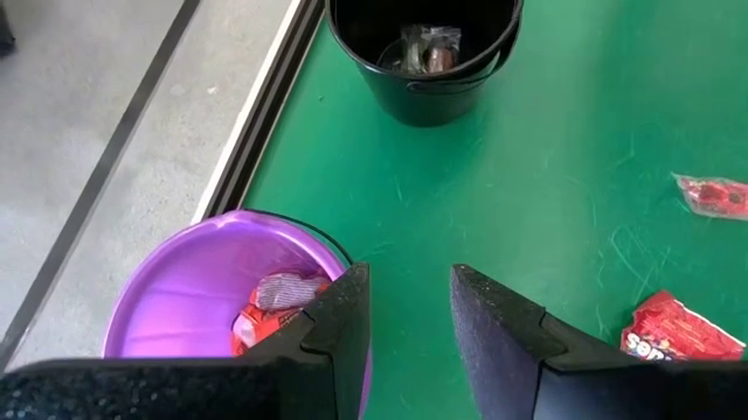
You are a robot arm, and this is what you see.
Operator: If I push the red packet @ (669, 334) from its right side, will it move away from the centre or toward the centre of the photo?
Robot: Toward the centre.
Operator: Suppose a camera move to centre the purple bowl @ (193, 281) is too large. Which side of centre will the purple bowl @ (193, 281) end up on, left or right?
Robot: Right.
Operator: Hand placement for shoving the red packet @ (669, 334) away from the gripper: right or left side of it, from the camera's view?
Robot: Left.
